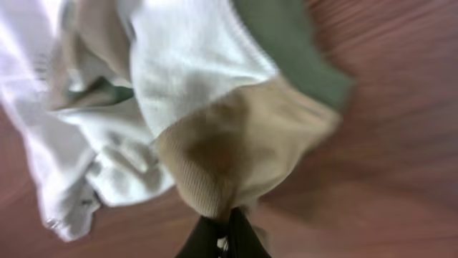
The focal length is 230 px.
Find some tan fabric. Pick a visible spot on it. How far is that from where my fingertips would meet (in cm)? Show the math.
Where the fingertips would meet: pixel (226, 213), depth ≈ 9.5 cm
Tan fabric: pixel (232, 147), depth ≈ 10.8 cm
Ahead = object depth − fingertip depth = 10.8 − 9.5 = 1.3 cm
Right of the fingertips ≈ 0.3 cm
Down from the fingertips ≈ -2.6 cm
Distance = √(ahead² + right² + down²) = √(1.3² + 0.3² + (-2.6)²) = 2.9 cm
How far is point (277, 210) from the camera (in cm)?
14.0
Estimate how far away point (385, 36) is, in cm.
8.7
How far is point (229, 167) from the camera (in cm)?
10.3
